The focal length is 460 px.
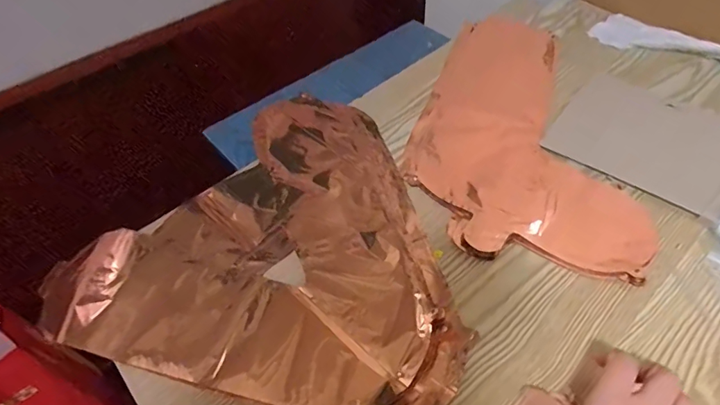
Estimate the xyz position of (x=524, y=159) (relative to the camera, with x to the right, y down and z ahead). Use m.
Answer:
(0.190, -0.050, 0.529)

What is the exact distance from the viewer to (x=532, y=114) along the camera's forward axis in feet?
1.946

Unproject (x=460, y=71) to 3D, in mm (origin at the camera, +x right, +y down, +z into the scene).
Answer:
(143, -186, 649)

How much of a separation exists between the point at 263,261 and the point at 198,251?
0.225ft

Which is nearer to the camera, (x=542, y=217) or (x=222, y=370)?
(x=222, y=370)

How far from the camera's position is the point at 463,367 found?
0.381 metres

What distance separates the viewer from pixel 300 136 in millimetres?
554

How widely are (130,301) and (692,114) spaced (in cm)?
67.5

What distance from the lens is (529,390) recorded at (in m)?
0.369

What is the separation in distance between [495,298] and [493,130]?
0.235m

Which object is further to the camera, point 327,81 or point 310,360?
point 327,81

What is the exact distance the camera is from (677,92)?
0.597 meters

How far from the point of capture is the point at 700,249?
0.441 meters

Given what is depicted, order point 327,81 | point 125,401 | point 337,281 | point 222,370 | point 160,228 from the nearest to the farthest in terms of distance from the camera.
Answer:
point 222,370 → point 337,281 → point 160,228 → point 327,81 → point 125,401

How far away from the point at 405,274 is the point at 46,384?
0.833 metres

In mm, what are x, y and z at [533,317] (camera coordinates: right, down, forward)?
(154, 102, 409)

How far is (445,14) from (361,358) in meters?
0.955

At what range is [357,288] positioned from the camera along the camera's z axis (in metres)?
0.430

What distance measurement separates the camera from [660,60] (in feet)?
2.107

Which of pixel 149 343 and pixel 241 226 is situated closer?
pixel 149 343

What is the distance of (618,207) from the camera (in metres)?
0.476

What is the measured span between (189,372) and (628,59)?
2.234 ft

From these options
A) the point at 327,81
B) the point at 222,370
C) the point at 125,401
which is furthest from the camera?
the point at 125,401
